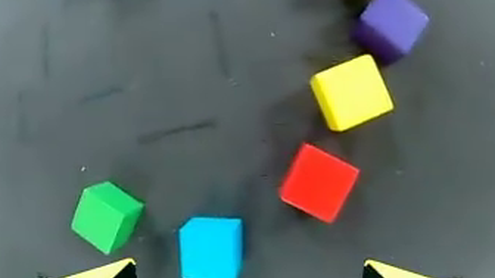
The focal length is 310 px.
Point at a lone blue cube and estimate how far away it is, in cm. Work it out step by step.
Position in the image: (211, 250)
Opposite edges: (178, 250), (242, 250)
Apparent size = 242 - 178 = 64 px
Physical size ≈ 3.4 cm
Distance = focal length · physical size / apparent size = 310 · 3.4 / 64 = 16.5 cm
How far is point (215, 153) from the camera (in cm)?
18.1
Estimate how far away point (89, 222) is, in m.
0.162
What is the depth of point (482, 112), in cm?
16.1
